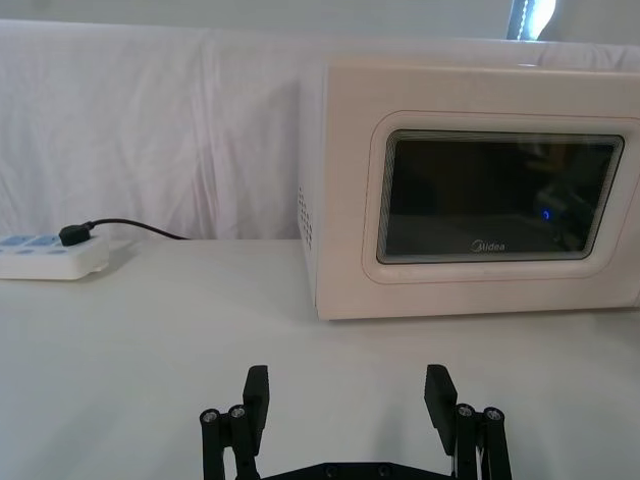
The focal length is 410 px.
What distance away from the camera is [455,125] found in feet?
1.089

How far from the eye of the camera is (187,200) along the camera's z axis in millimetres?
662

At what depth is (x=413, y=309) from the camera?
0.401 m

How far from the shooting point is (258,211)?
2.239ft

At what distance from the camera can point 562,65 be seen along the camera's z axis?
636 millimetres

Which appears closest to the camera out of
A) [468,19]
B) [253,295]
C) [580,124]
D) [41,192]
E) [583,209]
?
[580,124]

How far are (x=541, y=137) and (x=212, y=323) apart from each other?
0.354 meters

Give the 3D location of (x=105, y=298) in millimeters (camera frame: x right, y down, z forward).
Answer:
(-238, 65, 449)

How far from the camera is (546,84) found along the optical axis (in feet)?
1.072

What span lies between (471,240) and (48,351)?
0.402 m

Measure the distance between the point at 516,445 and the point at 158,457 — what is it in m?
0.242

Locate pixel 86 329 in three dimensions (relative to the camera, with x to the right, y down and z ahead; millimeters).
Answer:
(-228, 87, 394)

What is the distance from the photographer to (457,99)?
1.056 feet

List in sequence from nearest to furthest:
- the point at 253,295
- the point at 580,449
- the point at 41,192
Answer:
1. the point at 580,449
2. the point at 253,295
3. the point at 41,192

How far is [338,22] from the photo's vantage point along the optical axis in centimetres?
78.8

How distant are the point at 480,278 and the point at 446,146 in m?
0.139

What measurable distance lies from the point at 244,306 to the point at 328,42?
41.2cm

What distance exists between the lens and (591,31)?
0.842 m

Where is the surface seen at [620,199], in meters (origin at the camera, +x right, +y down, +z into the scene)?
(0.291, -0.040, 0.384)

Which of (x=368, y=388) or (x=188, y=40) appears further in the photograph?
(x=188, y=40)

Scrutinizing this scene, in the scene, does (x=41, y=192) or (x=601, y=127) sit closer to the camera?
(x=601, y=127)

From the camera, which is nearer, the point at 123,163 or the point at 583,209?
the point at 583,209

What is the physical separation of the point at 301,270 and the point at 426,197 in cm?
21.7
